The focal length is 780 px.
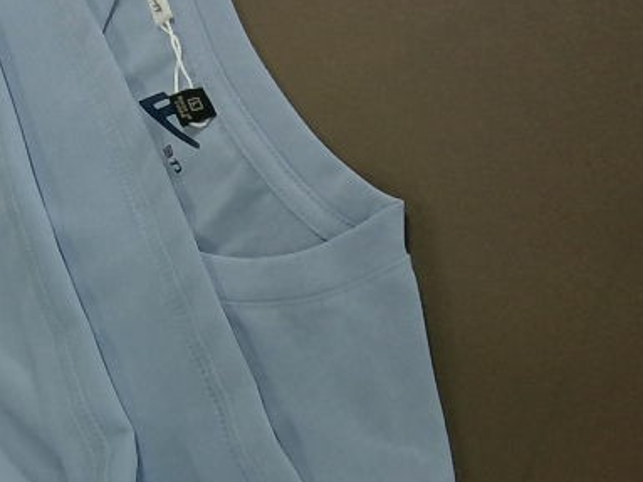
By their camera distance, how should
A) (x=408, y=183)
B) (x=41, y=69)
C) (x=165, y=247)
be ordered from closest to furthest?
(x=408, y=183)
(x=165, y=247)
(x=41, y=69)

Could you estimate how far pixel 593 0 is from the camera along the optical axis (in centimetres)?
26.4

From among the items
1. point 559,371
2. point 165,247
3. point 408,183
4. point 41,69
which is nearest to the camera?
point 559,371

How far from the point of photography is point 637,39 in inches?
10.13

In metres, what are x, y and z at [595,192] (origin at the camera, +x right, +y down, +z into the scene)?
(0.085, -0.015, 0.253)

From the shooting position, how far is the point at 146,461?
0.285m

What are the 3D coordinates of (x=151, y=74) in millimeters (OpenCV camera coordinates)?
(-70, -69, 318)

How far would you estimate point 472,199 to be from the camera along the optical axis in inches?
10.47

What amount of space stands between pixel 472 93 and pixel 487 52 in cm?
1.4

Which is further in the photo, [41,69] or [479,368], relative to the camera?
[41,69]

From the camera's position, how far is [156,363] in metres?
0.292

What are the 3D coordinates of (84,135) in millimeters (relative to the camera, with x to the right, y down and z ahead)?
(-101, -45, 325)

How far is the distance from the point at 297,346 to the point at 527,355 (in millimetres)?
77

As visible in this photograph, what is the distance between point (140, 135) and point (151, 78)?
2.4 centimetres

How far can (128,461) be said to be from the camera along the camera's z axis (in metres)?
0.287

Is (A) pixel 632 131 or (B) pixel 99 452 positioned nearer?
(A) pixel 632 131

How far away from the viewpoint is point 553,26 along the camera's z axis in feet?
0.874

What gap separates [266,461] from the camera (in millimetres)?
270

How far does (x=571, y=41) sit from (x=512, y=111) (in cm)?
2.9

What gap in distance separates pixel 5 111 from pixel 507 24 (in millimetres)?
218

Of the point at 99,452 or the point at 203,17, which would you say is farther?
the point at 203,17

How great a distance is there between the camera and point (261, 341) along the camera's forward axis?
0.922 feet

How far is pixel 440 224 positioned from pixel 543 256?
0.034 metres
